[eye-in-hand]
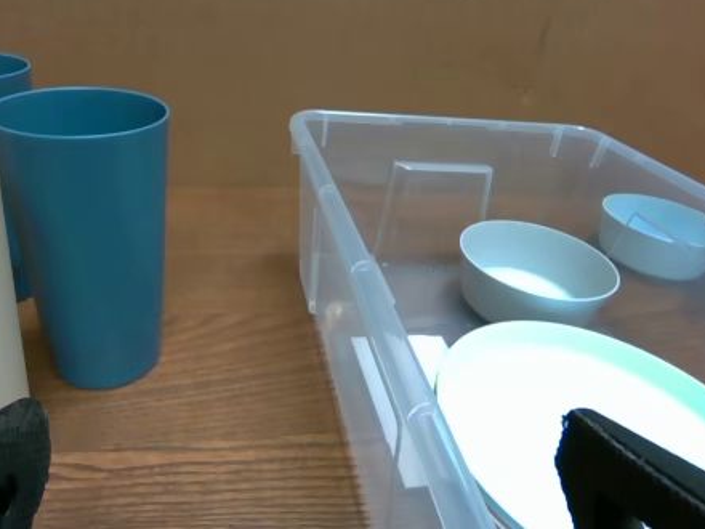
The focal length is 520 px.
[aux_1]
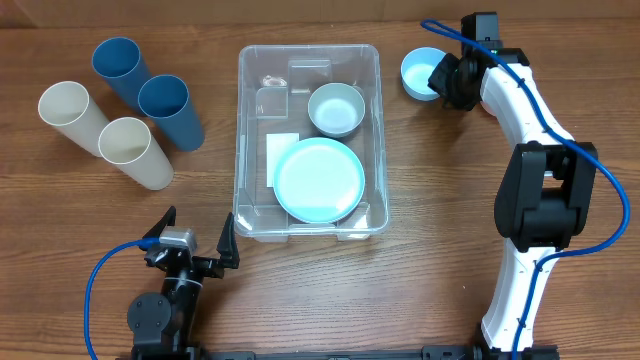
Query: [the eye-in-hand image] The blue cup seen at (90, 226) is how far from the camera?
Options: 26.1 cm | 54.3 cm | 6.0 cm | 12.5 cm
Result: 26.1 cm
